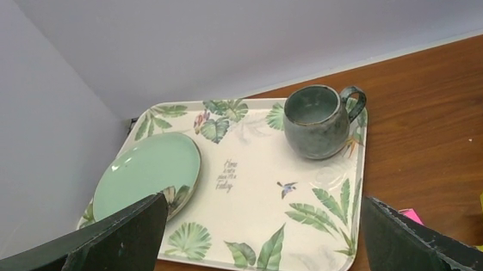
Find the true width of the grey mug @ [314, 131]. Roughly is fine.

10 centimeters

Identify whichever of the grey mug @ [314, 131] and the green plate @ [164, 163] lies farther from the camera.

the green plate

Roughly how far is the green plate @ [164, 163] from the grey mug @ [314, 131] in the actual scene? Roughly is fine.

28 centimeters

